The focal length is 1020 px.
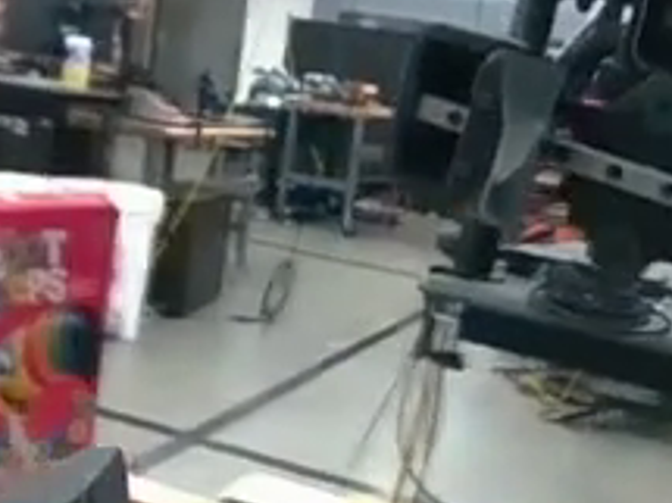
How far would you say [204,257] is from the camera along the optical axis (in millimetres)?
4695

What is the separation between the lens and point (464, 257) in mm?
1167

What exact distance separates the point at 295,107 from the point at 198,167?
1124 millimetres

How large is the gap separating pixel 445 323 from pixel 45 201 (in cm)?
84.3

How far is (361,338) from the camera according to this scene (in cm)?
450.6

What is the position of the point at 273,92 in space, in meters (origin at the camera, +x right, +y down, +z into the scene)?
(-0.351, -0.892, 5.800)

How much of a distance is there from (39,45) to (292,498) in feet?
12.079

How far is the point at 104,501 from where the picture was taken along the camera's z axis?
96mm

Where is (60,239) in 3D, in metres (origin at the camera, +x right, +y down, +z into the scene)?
(-0.096, -0.004, 0.356)

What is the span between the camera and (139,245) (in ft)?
13.168

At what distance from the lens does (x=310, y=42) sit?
5726mm

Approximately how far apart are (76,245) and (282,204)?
18.588 feet

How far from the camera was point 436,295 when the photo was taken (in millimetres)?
1140

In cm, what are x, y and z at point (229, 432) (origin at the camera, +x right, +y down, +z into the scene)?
(-33.7, 57.9, 319.8)

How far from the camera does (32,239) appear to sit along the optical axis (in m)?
0.344

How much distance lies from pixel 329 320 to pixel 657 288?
3548 mm

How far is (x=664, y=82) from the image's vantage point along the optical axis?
35.1cm
